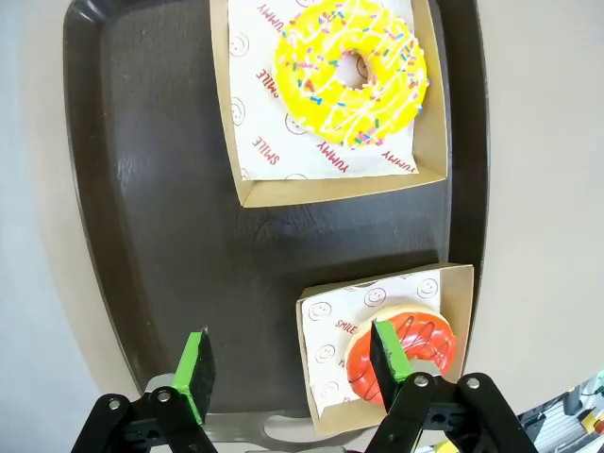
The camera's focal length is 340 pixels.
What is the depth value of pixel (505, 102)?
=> 9.0 inches
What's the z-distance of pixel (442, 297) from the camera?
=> 9.8 inches
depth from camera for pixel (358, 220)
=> 9.6 inches
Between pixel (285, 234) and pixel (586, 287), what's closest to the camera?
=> pixel (285, 234)
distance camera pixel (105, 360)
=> 10.5 inches
